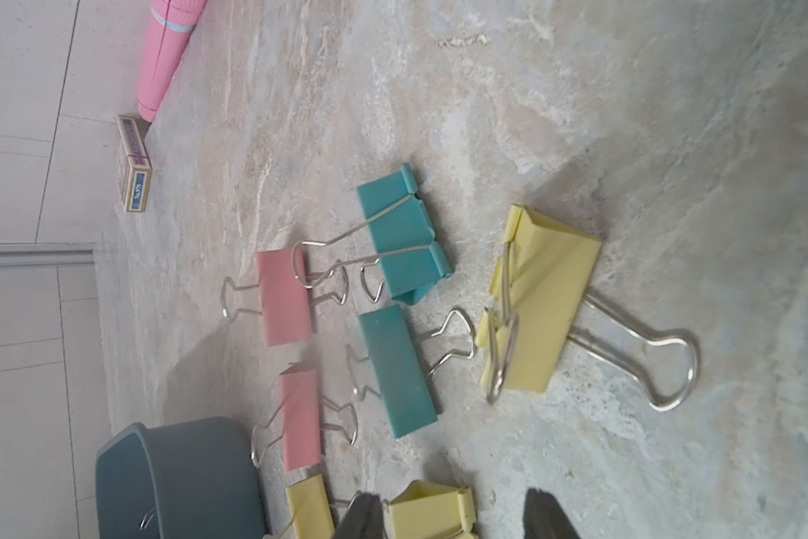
Suppose the teal clip located at (400, 230) is centered in the frame; which way should the camera turn to center the yellow binder clip located at (547, 258) instead, right or left?
right
If the yellow binder clip located at (547, 258) and the pink binder clip located at (287, 304) swapped places, which way would the pink binder clip located at (287, 304) have to move across the image, right or left?
right
At a constant speed, which of the yellow binder clip located at (547, 258) or the pink binder clip located at (287, 304) would the camera reach sooner if heading straight for it?
the yellow binder clip
If a robot cleared objects in order of distance from the camera, farthest first, would the pink binder clip located at (287, 304) be cleared before the yellow binder clip located at (547, 258)?
yes
